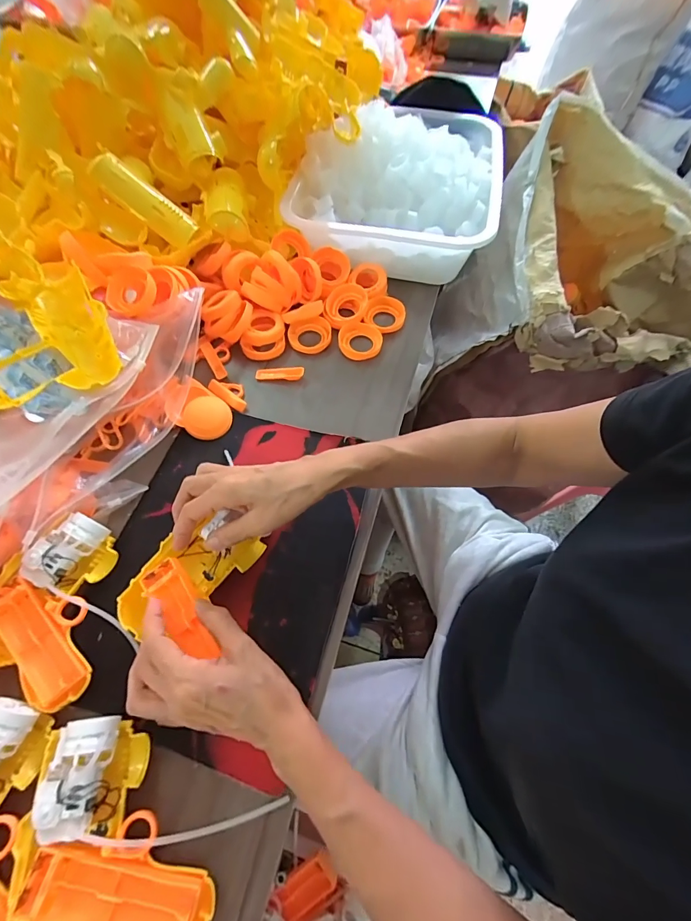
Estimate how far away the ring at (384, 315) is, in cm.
53.5
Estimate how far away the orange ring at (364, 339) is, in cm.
51.7
